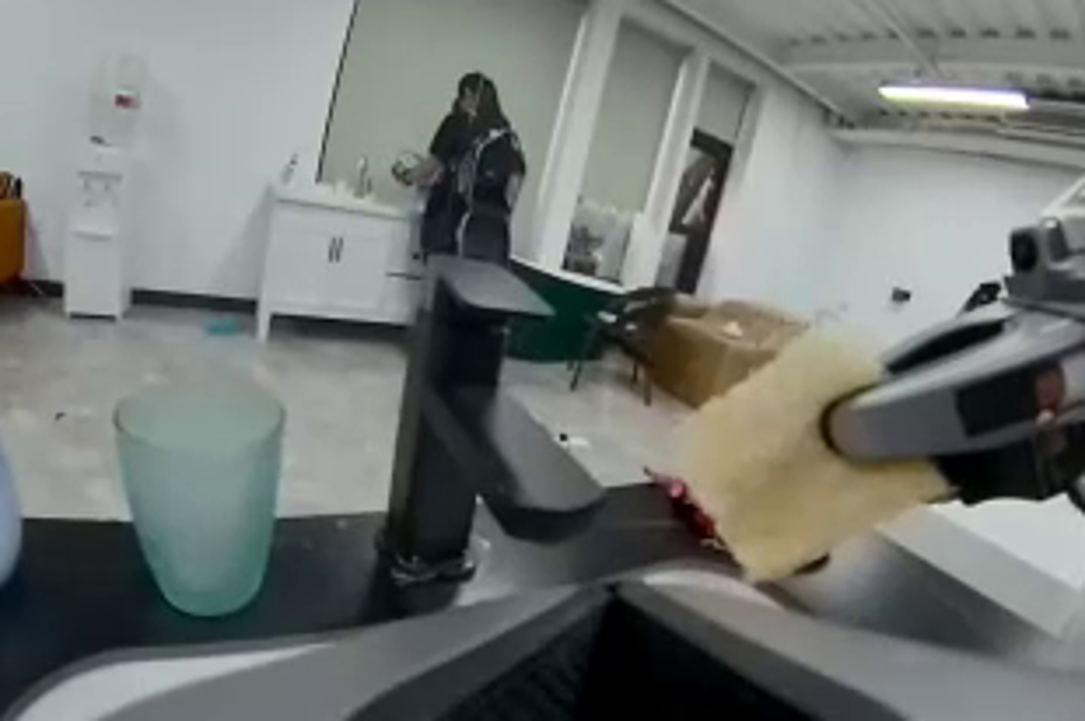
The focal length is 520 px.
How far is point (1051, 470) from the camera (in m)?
0.18
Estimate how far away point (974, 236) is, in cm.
397.2
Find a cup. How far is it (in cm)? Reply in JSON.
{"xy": [204, 449], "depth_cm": 18.6}
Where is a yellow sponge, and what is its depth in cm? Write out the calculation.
Location: (764, 467)
Opposite edges: (755, 375), (847, 536)
Apparent span = √((847 - 755)² + (536 - 375)²) = 185 px
Physical span ≈ 7.3 cm
Depth = focal length · physical span / apparent span = 520 · 7.3 / 185 = 20.5 cm
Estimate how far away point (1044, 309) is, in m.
0.18
